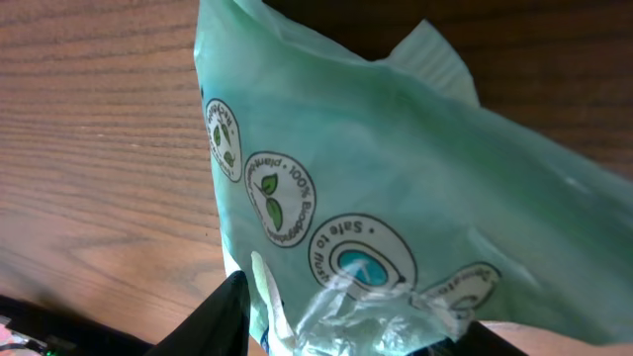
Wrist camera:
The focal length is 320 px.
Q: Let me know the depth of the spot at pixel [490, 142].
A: 5.5cm.
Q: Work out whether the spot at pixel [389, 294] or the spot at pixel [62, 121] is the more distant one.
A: The spot at pixel [62, 121].
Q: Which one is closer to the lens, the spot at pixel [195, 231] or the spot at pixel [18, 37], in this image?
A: The spot at pixel [18, 37].
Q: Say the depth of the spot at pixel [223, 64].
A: 6.3cm.
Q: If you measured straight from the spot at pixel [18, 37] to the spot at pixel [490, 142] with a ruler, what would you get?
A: 12.6cm.
